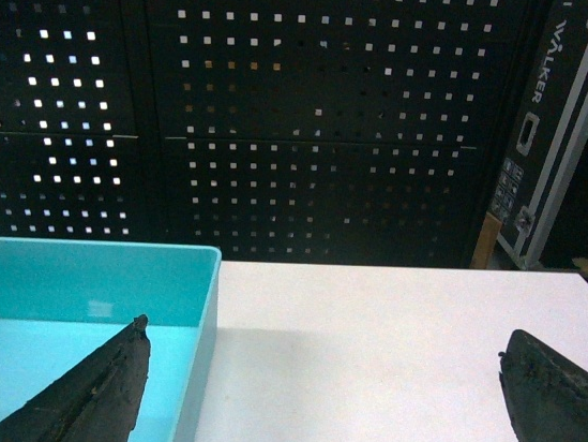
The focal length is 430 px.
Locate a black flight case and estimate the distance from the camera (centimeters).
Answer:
[570,114], 127.9 centimeters

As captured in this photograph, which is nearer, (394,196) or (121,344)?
(121,344)

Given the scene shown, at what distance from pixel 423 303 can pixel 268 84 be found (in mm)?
425

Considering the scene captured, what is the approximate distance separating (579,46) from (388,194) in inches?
35.03

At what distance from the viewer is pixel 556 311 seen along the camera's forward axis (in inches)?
20.18

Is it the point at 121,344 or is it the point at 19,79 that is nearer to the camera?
the point at 121,344

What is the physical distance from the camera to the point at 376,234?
85.4 centimetres

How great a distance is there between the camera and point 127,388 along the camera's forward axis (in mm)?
86

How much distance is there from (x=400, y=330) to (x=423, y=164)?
40.7cm

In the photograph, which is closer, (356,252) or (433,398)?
(433,398)

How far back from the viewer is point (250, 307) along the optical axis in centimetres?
48.4

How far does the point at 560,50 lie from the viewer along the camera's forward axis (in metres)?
1.329

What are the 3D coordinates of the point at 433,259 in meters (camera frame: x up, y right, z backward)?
(-0.079, 0.284, -0.881)

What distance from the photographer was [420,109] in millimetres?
741

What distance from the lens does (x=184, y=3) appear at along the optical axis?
0.649 m

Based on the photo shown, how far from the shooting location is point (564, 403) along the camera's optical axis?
79mm

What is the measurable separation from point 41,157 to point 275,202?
0.426 meters

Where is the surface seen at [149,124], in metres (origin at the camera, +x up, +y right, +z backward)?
(0.163, -0.247, -0.737)
